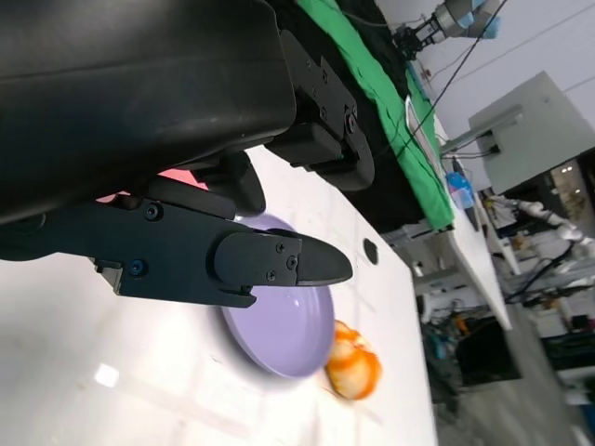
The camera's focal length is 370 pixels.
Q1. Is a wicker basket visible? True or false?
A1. false

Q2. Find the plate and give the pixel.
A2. (280, 339)

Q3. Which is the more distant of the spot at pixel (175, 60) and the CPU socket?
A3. no CPU socket in this image

